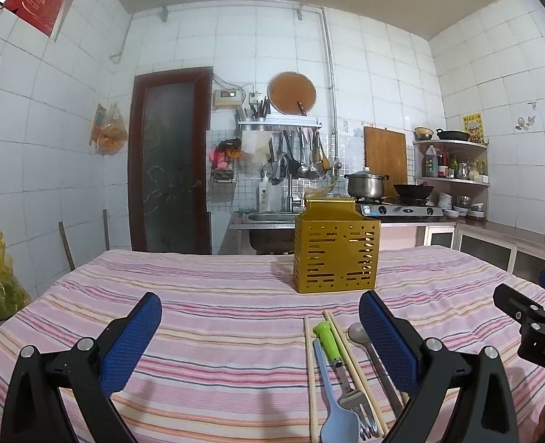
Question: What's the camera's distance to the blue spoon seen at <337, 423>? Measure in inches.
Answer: 5.5 in

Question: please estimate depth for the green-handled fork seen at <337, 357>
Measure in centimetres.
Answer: 22.4 cm

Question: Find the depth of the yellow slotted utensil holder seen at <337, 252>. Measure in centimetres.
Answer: 40.4 cm

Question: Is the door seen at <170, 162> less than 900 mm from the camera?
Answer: no

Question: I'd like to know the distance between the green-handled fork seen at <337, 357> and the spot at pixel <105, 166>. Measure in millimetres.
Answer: 1979 mm

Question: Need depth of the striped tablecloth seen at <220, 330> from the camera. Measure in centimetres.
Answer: 28.4 cm

